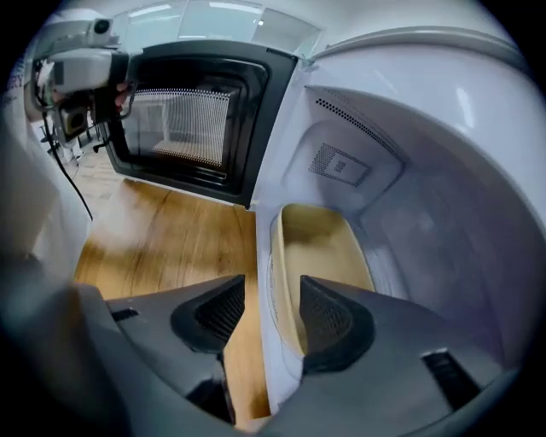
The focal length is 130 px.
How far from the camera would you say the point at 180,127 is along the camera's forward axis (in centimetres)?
14.1

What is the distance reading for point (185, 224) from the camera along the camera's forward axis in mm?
196

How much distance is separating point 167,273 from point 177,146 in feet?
0.642

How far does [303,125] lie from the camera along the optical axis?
12.6 centimetres

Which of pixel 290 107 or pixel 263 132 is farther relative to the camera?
pixel 263 132

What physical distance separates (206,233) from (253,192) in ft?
0.348

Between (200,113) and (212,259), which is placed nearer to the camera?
(200,113)

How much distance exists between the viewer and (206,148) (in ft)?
0.570

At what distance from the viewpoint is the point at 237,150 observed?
167 millimetres

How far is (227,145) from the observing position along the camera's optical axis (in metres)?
0.169

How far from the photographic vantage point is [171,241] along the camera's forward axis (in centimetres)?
17.2

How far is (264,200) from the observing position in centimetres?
22.1

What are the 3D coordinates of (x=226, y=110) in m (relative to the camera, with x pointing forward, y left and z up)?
(0.132, 0.059, 0.133)

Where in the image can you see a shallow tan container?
(320, 247)

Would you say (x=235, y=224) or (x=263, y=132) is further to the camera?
(x=235, y=224)

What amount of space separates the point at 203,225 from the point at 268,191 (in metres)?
0.126

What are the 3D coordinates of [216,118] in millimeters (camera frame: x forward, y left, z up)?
(136, 74, 127)

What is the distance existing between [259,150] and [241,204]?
108mm
